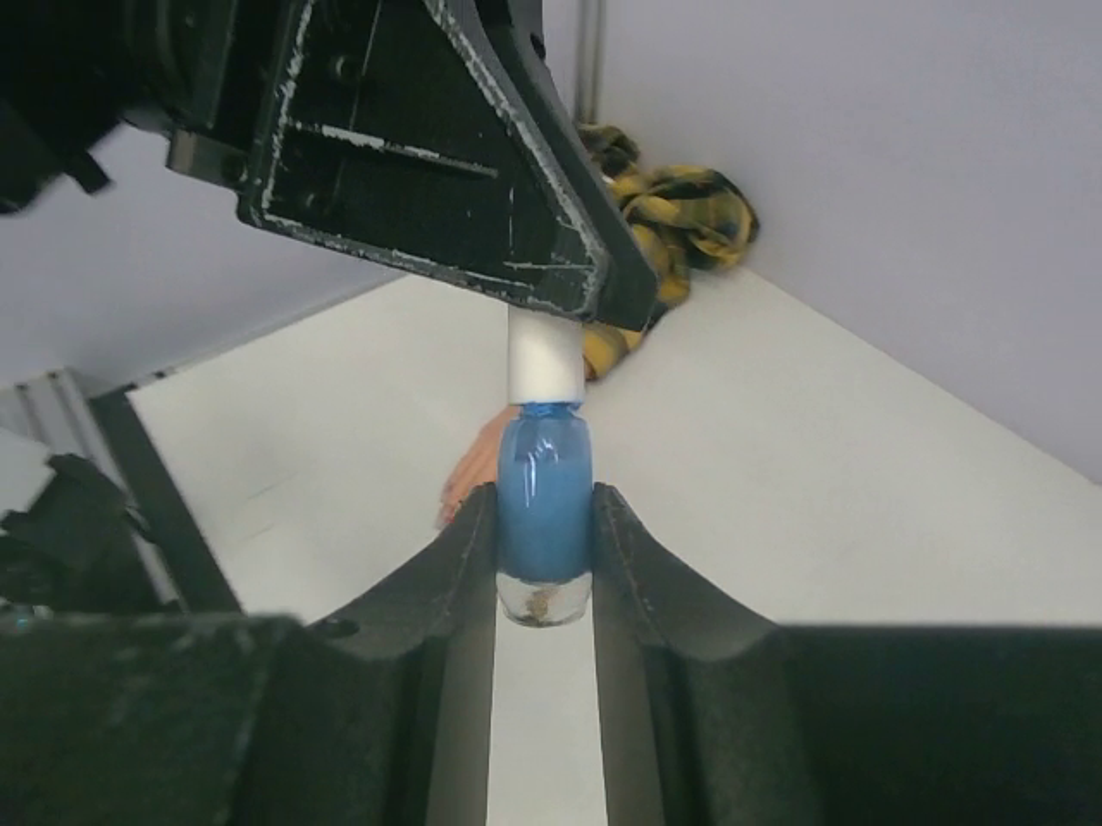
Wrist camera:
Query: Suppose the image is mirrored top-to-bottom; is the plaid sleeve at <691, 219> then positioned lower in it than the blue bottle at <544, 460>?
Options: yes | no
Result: yes
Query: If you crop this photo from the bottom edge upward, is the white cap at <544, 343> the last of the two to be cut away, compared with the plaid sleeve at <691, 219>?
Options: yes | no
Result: no
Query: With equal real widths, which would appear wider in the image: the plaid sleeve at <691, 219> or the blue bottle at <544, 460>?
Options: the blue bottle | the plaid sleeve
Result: the blue bottle
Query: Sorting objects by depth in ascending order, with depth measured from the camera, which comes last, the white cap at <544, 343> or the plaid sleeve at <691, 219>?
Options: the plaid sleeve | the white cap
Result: the plaid sleeve
